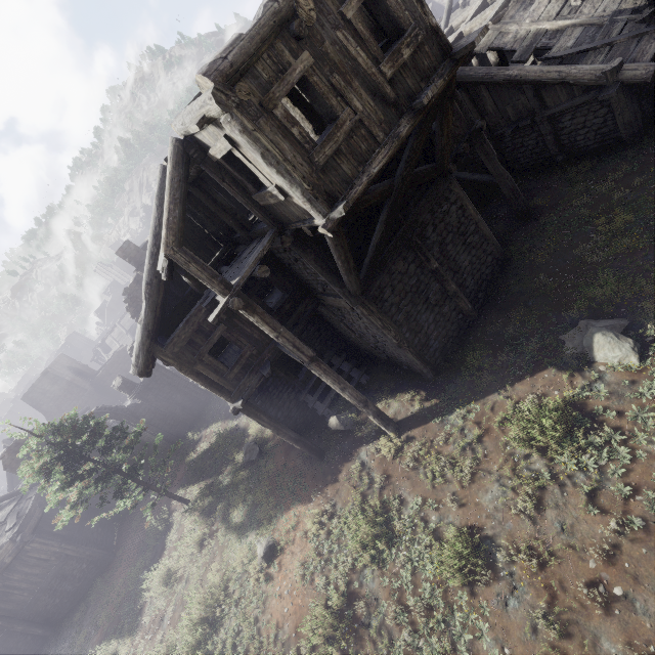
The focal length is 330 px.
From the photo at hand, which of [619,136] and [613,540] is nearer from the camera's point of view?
[613,540]

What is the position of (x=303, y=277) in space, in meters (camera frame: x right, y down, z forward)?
(-0.79, -1.62, 10.72)

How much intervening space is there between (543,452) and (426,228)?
6844 millimetres

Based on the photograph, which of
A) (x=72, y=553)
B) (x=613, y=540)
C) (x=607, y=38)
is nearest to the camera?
(x=613, y=540)

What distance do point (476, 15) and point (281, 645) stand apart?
27.3 meters

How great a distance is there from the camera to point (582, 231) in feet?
35.0

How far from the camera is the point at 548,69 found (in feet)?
38.3

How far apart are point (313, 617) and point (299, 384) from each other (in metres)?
7.84

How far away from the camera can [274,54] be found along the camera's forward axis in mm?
5582

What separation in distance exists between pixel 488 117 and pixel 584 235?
7437 mm

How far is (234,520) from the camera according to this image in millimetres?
14438

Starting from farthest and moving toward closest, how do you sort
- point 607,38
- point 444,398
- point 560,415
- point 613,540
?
point 607,38, point 444,398, point 560,415, point 613,540

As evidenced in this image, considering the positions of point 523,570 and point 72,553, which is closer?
point 523,570

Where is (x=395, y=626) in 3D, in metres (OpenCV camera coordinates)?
(1.60, 7.06, 7.72)

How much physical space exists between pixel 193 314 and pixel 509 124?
15.0 m

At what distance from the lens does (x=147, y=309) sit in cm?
926

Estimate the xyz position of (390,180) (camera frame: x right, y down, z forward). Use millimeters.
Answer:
(1554, -3626, 8086)

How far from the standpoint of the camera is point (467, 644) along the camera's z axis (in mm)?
6645

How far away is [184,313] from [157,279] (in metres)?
2.77

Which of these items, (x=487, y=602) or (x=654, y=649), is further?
(x=487, y=602)

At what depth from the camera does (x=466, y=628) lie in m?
6.75

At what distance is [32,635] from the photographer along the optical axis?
63.3 feet

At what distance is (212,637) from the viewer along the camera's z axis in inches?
444
